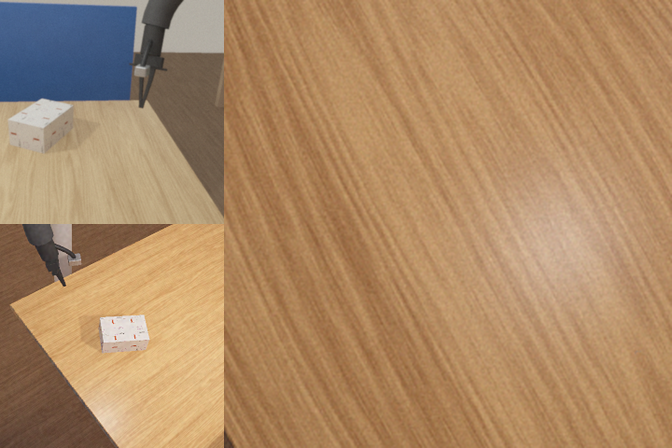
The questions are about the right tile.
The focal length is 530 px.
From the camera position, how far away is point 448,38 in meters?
0.163

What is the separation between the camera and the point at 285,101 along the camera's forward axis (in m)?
0.160

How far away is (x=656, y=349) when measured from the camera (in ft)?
0.477

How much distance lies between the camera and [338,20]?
16.5 centimetres

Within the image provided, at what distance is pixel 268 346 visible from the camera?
0.148 metres

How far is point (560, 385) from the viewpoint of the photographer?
0.145 metres

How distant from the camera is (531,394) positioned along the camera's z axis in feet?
0.473

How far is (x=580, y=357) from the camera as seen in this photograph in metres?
0.146
